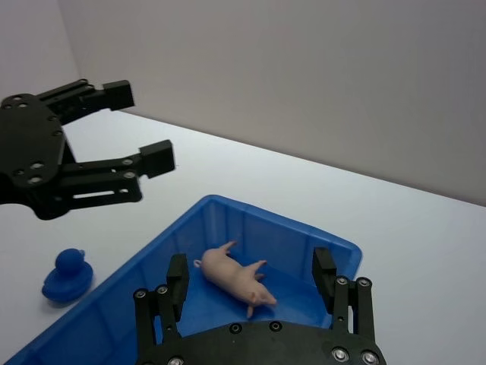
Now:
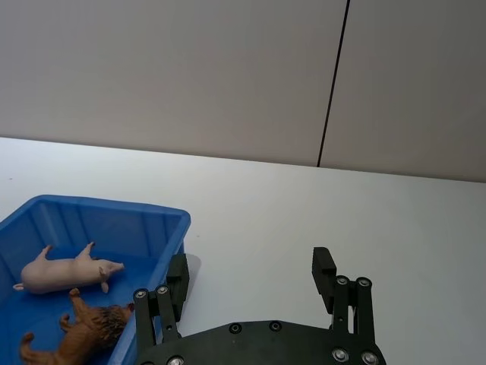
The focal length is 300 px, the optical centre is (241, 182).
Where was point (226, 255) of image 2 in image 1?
[385, 300]
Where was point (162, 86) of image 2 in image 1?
[329, 95]
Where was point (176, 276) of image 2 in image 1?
on the gripper
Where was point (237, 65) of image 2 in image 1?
[425, 80]
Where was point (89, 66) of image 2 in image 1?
[259, 69]
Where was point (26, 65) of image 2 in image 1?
[205, 65]
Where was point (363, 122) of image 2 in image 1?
out of view
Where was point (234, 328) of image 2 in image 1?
on the gripper
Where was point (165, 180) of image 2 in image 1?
[315, 194]
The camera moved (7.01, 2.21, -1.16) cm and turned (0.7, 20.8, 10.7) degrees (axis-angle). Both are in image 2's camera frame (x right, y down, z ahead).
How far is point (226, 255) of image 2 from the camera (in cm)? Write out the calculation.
Same point in image 1: (385, 300)
Lens distortion: small
Corrected for the turn = (385, 300) rotated by (-0.7, -20.8, -10.7) degrees = (284, 275)
Shift in x = 284 - 226 = 58 px
Pixels from centre = 284 - 241 = 43 px
Depth = (focal length * move right - pixels from centre * move ahead) / shift = (300 * 7.01 - 43 * (-1.16)) / 58 = (2103 - (-49.88)) / 58 = 2152.88 / 58 = 37.1 cm
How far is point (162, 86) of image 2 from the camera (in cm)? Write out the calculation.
Same point in image 1: (329, 95)
Lens distortion: small
Corrected for the turn = (329, 95) rotated by (-0.7, -20.8, -10.7) degrees = (201, 97)
Shift in x = 201 - 162 = 39 px
Pixels from centre = 201 - 241 = -40 px
Depth = (focal length * move right - pixels from centre * move ahead) / shift = (300 * 7.01 - (-40) * (-1.16)) / 39 = (2103 - 46.4) / 39 = 2056.6 / 39 = 52.7 cm
